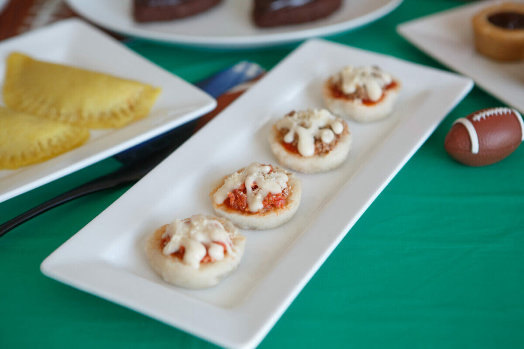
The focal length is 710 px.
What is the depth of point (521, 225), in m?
0.442
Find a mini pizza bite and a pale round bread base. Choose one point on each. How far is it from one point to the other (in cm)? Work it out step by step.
Mini pizza bite: pixel (194, 251), depth ≈ 39.6 cm
Pale round bread base: pixel (187, 272), depth ≈ 39.3 cm
Gap in the image plane ≈ 1.2 cm
Depth gap = 39.6 - 39.3 = 0.3 cm
Distance = √(gap in the image plane² + depth gap²) = √(1.2² + 0.3²) = 1.2 cm
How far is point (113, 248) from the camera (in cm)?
41.8
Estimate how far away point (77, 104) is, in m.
0.532
